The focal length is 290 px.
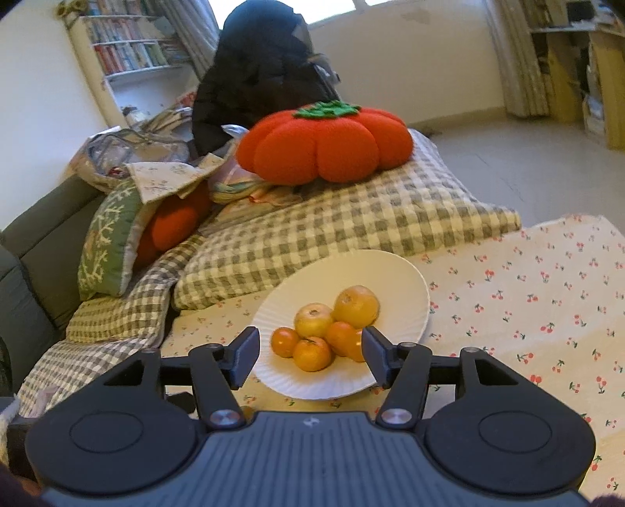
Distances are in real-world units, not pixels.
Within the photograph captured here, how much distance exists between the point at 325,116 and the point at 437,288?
38.6cm

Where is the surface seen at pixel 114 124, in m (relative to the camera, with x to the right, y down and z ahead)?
(-1.094, -0.789, 1.209)

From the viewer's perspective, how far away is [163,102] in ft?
5.47

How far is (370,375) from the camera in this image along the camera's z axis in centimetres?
24.3

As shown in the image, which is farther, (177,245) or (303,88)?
(303,88)

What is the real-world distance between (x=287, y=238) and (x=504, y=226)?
338 mm

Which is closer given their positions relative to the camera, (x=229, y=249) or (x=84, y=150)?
(x=229, y=249)

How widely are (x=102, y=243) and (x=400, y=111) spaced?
2164 millimetres

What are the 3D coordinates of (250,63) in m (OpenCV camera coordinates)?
(-0.260, -0.889, 1.030)

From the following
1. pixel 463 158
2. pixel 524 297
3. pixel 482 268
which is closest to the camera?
pixel 524 297

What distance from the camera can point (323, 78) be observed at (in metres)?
0.94

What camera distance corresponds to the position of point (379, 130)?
47.9 cm

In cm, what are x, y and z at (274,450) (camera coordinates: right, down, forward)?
(-0.7, 3.5, 4.7)

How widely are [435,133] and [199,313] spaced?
214.7 centimetres

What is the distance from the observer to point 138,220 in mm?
586

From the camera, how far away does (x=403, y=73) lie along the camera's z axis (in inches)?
68.64

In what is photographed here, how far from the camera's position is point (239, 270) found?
47.8cm

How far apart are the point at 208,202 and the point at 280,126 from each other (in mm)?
314

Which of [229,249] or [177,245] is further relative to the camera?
[177,245]

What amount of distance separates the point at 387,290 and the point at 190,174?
0.55 meters

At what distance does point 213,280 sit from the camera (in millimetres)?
492

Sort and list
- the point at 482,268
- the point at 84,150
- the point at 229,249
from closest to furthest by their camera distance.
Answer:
1. the point at 482,268
2. the point at 229,249
3. the point at 84,150

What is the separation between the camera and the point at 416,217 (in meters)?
0.39
